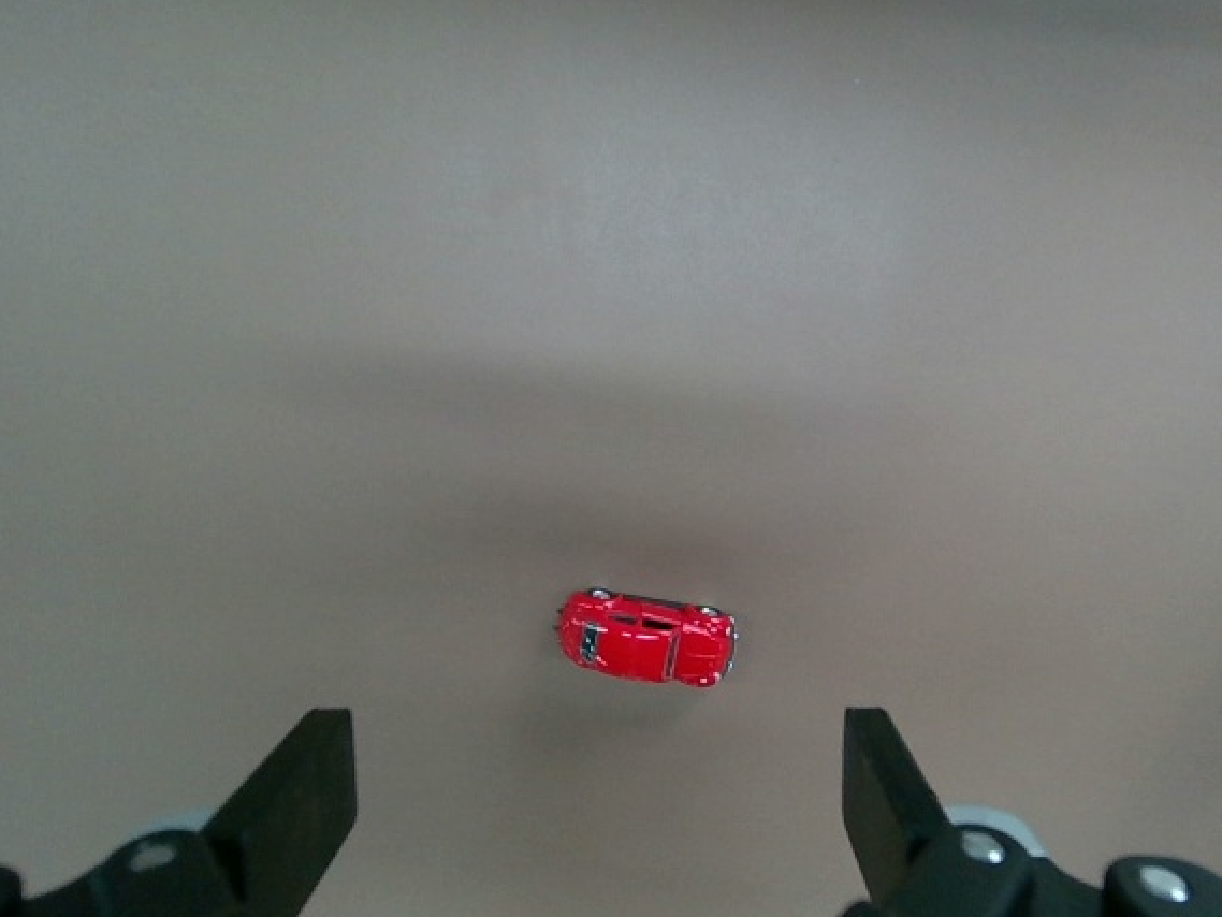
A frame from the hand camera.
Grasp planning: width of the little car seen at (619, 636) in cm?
5 centimeters
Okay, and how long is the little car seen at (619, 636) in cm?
Around 10 centimeters, longest side.
